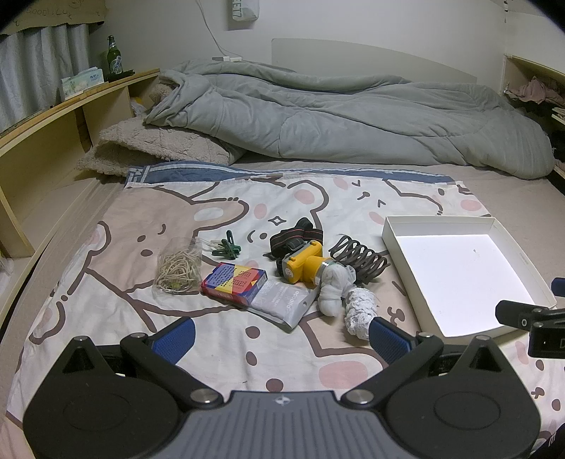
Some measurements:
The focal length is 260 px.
<question>Which is nearer to the camera, would you say: point (68, 175) or point (269, 298)?
(a) point (68, 175)
(b) point (269, 298)</question>
<answer>b</answer>
<question>Which of the two, point (388, 52) or point (424, 317), is further from the camera?
(a) point (424, 317)
(b) point (388, 52)</question>
<answer>b</answer>
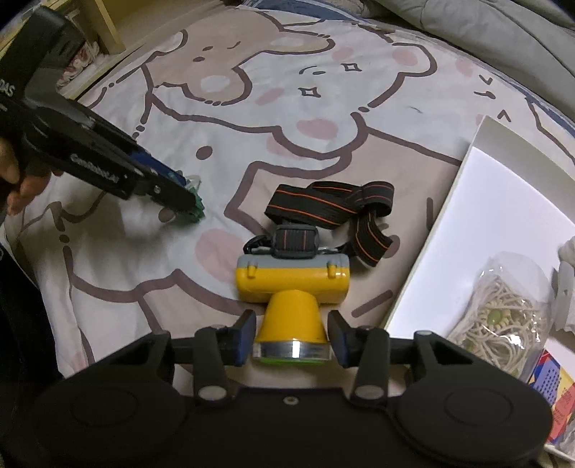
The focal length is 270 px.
<question>Which is nearer to the camera, would you say: point (223, 296) or point (461, 382)?
(a) point (223, 296)
(b) point (461, 382)</question>
<answer>b</answer>
<question>Which of the two, point (483, 85) or point (225, 239), is further from the camera?
(a) point (225, 239)
(b) point (483, 85)</question>
<answer>b</answer>
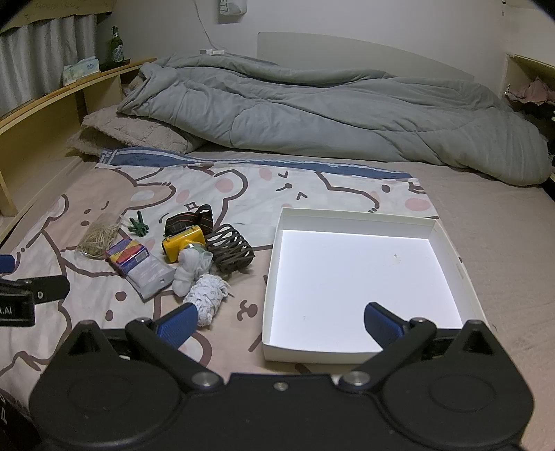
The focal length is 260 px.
<question>Which is nearer to the camera, would you say: point (154, 415) or point (442, 225)?
(a) point (154, 415)
(b) point (442, 225)</question>
<answer>a</answer>
<question>Which of the two, point (480, 333) or point (188, 215), is further from the camera?
(a) point (480, 333)
(b) point (188, 215)</question>
<answer>b</answer>
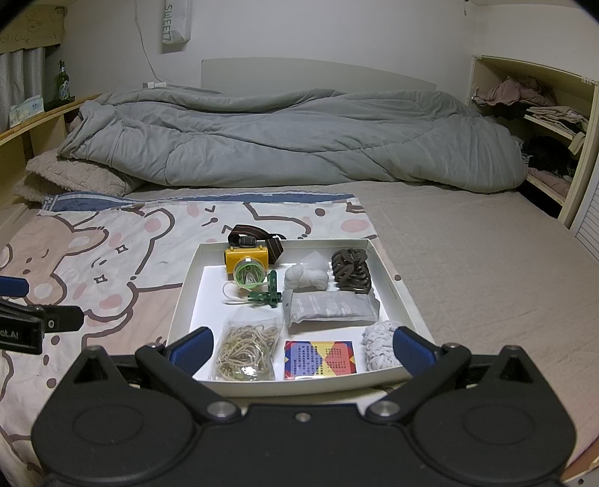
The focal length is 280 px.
<question>Which is nearer to the camera, would you say: point (134, 184) or point (308, 108)?
(a) point (134, 184)
(b) point (308, 108)</question>
<answer>a</answer>
<question>Which of the two, point (165, 376) or point (352, 272), is further from the camera?
(a) point (165, 376)
(b) point (352, 272)</question>
<answer>b</answer>
